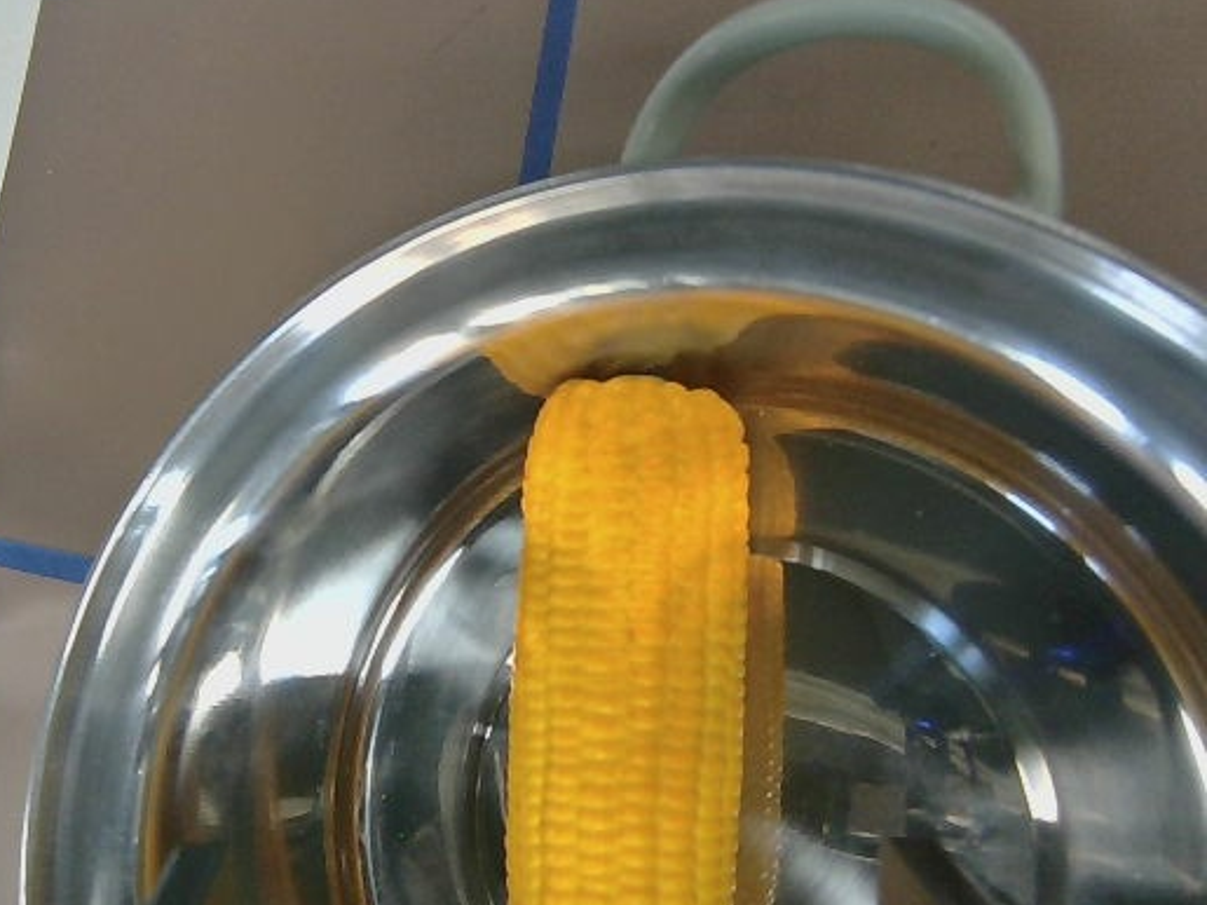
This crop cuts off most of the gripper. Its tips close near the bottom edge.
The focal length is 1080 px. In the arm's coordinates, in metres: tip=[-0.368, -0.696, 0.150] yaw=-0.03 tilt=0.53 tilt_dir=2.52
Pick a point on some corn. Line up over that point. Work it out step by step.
Corn: at (626, 709)
Spot straight below the gripper: (640, 824)
Offset right in the picture: about -0.002 m
Offset up in the picture: about 0.021 m
Picture right, in the arm's axes = (cos(yaw), sin(yaw)) = (cos(-0.03), sin(-0.03)) = (1.000, -0.030)
Picture up, in the arm's axes = (-sin(yaw), cos(yaw)) = (0.030, 1.000)
Move = offset right * picture right + offset up * picture up = -0.002 * (1.000, -0.030) + 0.021 * (0.030, 1.000) = (-0.001, 0.021) m
Goal = tip + move = (-0.368, -0.696) + (-0.001, 0.021) = (-0.369, -0.675) m
Distance to move = sqrt((-0.001)^2 + 0.021^2) = 0.021 m
Lined up before the move (within 0.02 m)? 0.021 >= 0.02, so no
